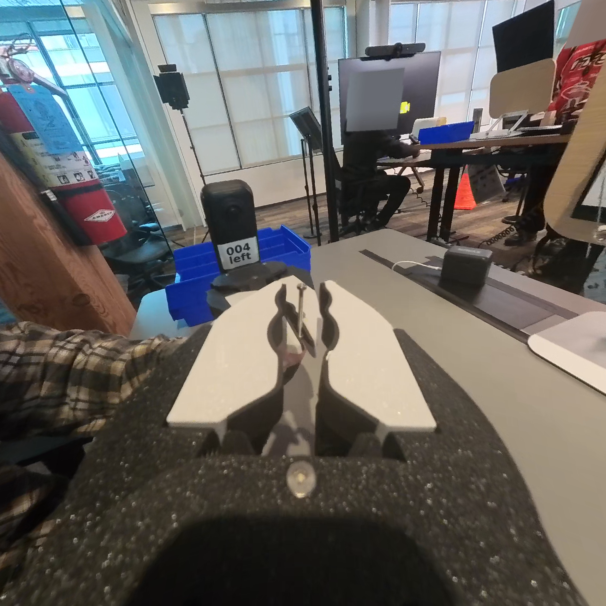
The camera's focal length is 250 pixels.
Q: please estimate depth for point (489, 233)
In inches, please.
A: 101.1 inches
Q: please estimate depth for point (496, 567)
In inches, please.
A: 1.6 inches
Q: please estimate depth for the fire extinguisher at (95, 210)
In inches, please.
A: 23.8 inches
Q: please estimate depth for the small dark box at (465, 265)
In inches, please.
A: 19.1 inches
